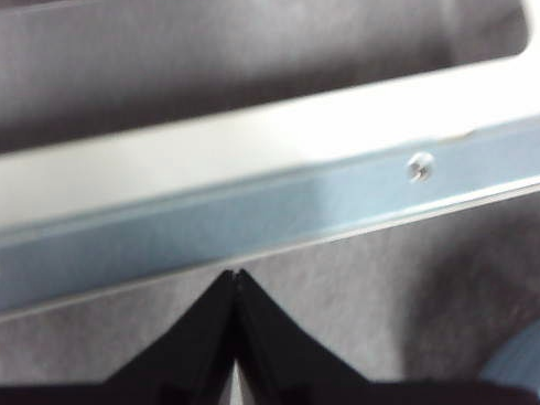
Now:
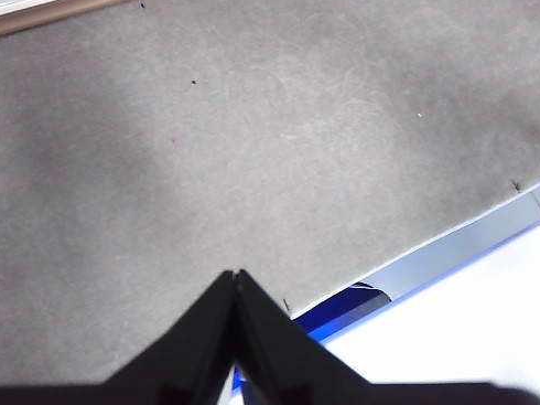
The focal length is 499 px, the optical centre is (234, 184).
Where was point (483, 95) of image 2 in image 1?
out of view
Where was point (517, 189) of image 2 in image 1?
out of view
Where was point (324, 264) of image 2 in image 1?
out of view
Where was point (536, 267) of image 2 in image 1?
out of view
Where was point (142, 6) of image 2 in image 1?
hidden
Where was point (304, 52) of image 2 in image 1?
out of view
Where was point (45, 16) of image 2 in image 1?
hidden
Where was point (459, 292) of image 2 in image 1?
out of view
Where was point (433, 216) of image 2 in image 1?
out of view
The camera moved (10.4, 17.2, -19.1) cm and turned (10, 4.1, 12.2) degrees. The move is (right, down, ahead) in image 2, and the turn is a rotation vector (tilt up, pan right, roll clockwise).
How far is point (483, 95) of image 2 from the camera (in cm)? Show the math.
Same point in image 1: out of view, so can't triangulate
Depth ≈ 41.4 cm
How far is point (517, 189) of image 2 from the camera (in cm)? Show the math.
Same point in image 1: out of view, so can't triangulate
Depth ≈ 39.7 cm
